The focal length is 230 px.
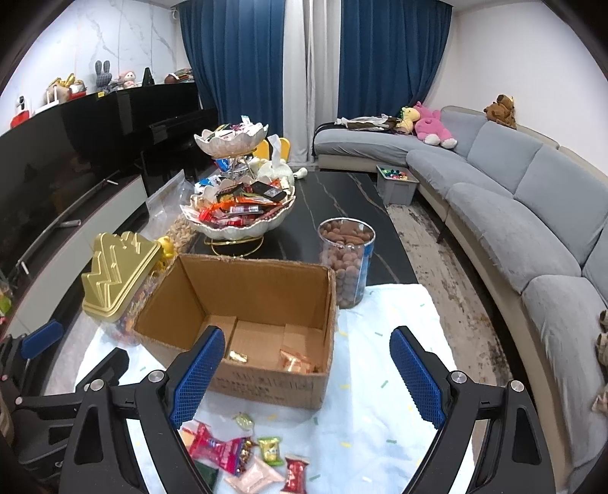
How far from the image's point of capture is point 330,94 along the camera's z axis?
6.653 ft

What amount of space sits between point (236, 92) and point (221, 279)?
249.4 centimetres

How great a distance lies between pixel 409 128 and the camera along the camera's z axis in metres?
1.920

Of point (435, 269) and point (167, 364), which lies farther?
point (435, 269)

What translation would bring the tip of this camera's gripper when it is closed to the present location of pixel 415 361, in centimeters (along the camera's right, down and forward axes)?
(4.3, 0.4, -4.7)

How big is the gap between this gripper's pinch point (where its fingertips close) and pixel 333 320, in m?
0.108

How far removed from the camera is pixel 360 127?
174.9 centimetres

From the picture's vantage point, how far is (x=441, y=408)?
5.8 cm

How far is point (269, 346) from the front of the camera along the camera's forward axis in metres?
0.363

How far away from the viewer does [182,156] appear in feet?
5.492

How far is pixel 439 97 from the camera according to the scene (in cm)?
189.7

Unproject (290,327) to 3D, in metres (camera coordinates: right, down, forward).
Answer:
(-0.028, 0.111, 0.384)

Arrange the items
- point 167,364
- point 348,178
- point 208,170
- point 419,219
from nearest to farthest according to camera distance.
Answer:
point 167,364 → point 348,178 → point 419,219 → point 208,170

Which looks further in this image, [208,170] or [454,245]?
[208,170]

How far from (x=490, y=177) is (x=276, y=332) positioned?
5.787 ft

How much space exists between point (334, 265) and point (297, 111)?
231.0 cm

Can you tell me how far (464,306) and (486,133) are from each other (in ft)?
4.894

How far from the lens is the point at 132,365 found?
1.024 ft

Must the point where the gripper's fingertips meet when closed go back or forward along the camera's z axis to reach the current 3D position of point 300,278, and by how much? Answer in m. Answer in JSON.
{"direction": "forward", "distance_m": 0.184}

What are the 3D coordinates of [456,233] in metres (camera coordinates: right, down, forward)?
(0.785, -0.146, 1.048)

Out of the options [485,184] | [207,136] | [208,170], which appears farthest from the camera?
[208,170]

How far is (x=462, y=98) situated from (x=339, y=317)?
108.07 inches

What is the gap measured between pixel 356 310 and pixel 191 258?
30.0 cm

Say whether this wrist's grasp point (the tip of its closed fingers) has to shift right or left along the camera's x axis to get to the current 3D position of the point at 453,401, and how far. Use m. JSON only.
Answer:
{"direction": "right", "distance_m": 0.050}

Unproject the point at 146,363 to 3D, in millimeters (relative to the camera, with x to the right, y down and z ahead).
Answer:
(-292, 184, 321)

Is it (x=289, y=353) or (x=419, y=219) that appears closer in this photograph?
(x=289, y=353)

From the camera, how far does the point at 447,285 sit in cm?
100.8
